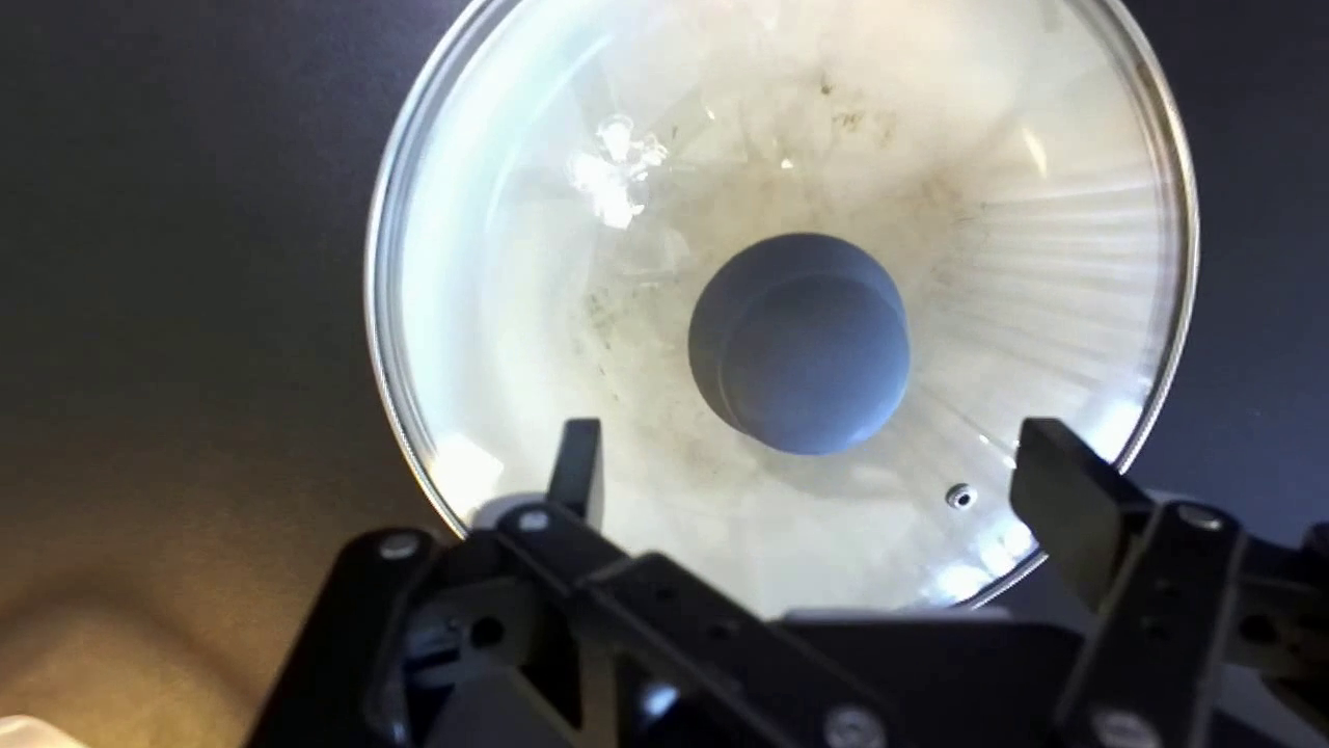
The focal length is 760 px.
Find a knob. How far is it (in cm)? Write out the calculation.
Pixel: (810, 354)
Endpoints: (687, 344), (909, 344)
Size in the image = 909 - 687 = 222 px
Physical size: about 6.1 cm
Distance from the camera = focal length * physical size / size in the image = 760 * 6.1 / 222 = 20.9 cm
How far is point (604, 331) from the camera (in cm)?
32.0
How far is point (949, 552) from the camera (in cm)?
33.7
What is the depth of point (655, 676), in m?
0.085
